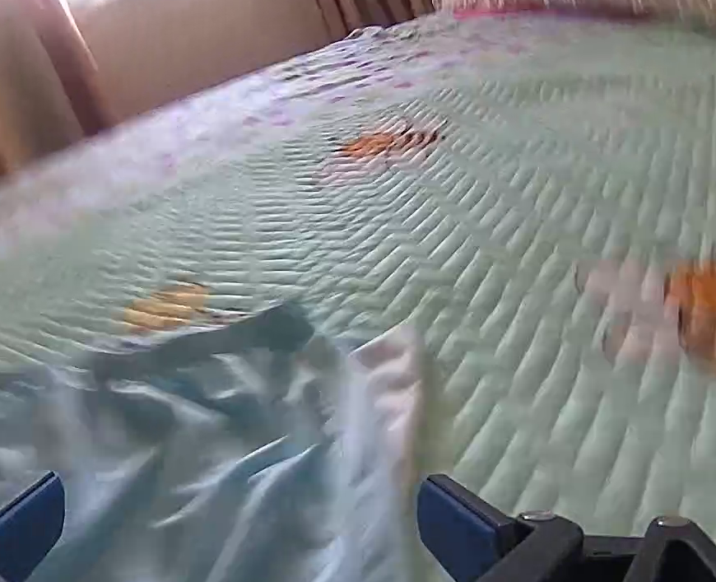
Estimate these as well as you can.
Operator: For this image, determine the depth of point (643, 208). [metres] Leave out the unit.
Robot: 0.383
Operator: Point (227, 503) to point (643, 208), how far? [metres] Leave out the unit.
Robot: 0.319
Operator: How far do you reckon point (320, 331) is from point (404, 347)? [metres] Leave out the unit.
Robot: 0.062
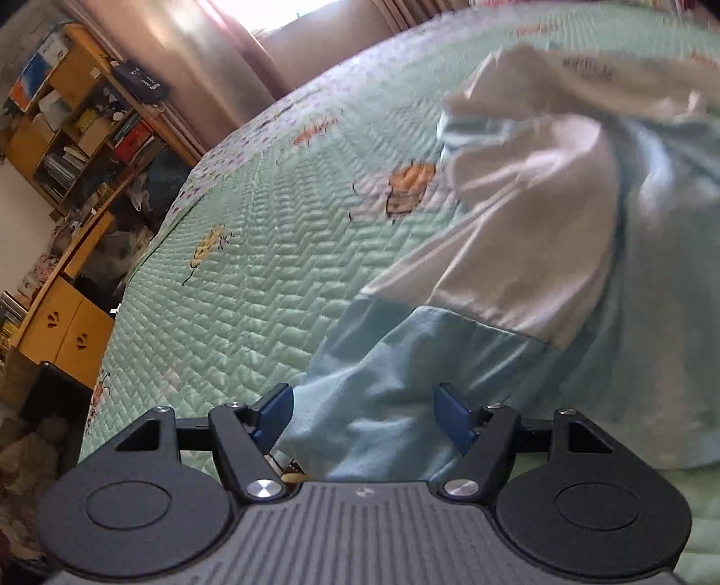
Operator: For this image, determine the depth of point (570, 397). [metres] Leave out the unit.
Robot: 0.138
Operator: Point (570, 397) to point (284, 290), how far? [metres] Leave out the unit.
Robot: 0.253
Operator: How far do you reckon point (120, 402) is from point (145, 289)? [metres] Leave out the unit.
Robot: 0.283
